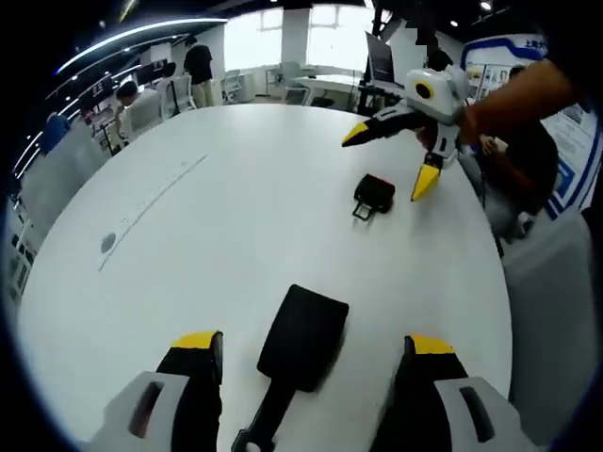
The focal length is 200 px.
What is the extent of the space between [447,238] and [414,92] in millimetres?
208

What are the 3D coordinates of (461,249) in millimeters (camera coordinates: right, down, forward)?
(211, 10, 225)

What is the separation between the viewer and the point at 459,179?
0.356 meters

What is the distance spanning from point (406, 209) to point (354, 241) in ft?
0.356

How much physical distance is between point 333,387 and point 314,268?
11.3cm

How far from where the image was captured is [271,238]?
21.6 cm

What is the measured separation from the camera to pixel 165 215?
232mm

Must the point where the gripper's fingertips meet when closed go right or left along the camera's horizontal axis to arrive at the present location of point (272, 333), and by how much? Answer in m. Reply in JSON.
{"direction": "left", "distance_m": 0.031}

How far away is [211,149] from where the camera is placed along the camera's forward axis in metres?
0.355

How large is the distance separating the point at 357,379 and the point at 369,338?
0.125ft

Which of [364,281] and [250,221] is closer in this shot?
[364,281]

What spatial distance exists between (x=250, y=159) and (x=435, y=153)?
0.968 ft

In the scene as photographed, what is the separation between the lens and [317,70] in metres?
2.862

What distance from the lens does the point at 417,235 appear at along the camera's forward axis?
0.233 m

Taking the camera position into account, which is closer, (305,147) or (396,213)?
(396,213)

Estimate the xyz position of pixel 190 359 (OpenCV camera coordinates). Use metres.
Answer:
(-0.056, 0.055, 0.069)

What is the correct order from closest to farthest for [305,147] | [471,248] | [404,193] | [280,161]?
[471,248]
[404,193]
[280,161]
[305,147]

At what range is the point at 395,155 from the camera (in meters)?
0.372

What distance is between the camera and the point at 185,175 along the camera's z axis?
0.293 m

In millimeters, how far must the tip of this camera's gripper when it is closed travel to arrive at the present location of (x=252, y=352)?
67

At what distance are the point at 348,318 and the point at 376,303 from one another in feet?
0.105

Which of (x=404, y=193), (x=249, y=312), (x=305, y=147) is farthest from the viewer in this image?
(x=305, y=147)

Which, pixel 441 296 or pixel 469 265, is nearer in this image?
pixel 441 296

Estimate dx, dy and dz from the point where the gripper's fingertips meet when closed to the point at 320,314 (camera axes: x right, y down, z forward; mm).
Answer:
(3, -6, 22)

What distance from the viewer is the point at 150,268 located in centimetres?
17.8

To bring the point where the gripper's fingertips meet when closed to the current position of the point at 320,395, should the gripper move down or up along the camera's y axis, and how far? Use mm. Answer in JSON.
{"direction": "down", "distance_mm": 62}

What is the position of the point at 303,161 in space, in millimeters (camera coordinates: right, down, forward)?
(-13, -138, 323)
